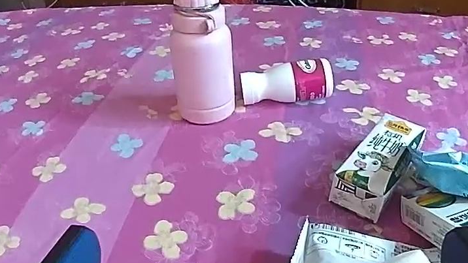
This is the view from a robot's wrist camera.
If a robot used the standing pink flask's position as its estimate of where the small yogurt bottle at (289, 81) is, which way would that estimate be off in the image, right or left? Left
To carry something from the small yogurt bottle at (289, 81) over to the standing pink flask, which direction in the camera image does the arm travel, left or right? Left
